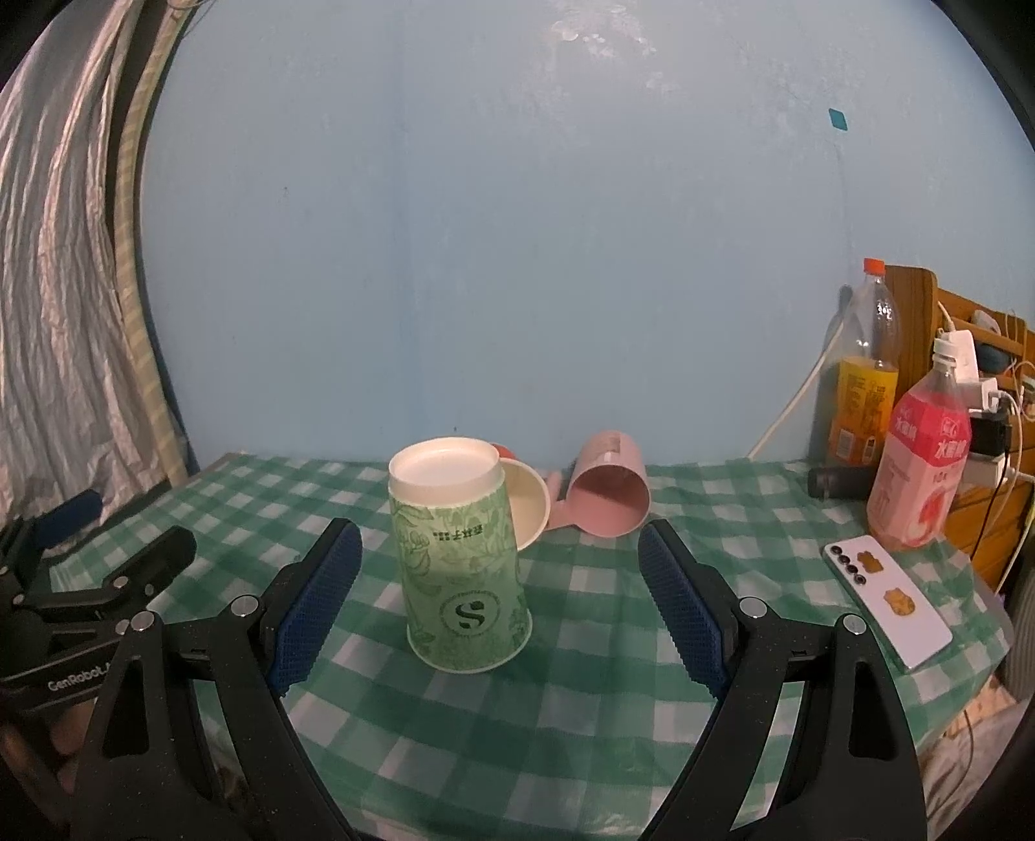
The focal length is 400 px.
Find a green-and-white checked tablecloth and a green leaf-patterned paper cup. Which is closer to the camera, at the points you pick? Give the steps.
Green-and-white checked tablecloth: pixel (764, 550), depth ≈ 28.0 cm
Green leaf-patterned paper cup: pixel (461, 557), depth ≈ 18.7 cm
Comparison: 18.7 < 28.0
Answer: green leaf-patterned paper cup
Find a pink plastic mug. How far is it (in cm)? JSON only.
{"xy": [612, 495], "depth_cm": 37.8}
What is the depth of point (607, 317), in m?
0.41
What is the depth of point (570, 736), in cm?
16.2
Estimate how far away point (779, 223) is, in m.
0.34
